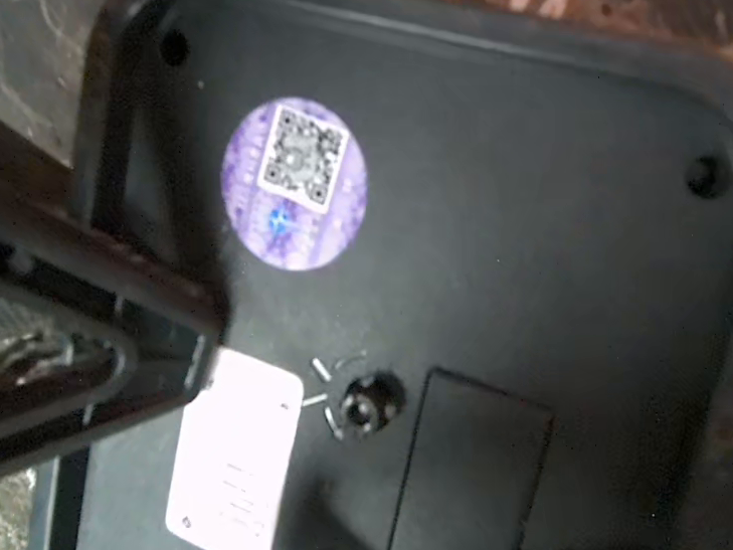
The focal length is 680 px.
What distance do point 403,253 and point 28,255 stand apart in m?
0.048

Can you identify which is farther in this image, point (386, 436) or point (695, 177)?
point (386, 436)

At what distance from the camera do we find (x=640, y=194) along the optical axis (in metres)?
0.081

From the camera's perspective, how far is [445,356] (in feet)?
0.310

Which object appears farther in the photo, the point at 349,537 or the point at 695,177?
the point at 349,537

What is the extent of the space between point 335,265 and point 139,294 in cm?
2.7

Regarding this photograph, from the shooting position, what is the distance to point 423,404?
9.7 cm

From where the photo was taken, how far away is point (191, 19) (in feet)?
0.314

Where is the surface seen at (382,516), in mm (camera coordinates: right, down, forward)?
(2, 33, 102)

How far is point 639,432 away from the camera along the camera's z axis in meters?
0.088

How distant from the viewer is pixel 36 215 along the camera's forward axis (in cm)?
8.2

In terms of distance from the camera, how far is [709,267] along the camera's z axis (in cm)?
8.1

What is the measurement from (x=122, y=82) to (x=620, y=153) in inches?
2.80

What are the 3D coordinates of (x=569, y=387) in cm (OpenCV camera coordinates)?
(2.7, 1.3, 9.0)

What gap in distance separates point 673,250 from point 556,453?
2.9 centimetres

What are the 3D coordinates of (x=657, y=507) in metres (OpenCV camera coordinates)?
(0.037, 0.027, 0.089)

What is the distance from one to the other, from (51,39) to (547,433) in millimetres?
131

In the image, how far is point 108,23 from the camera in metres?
0.096

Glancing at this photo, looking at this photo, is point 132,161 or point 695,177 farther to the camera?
point 132,161

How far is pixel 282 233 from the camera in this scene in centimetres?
9.9
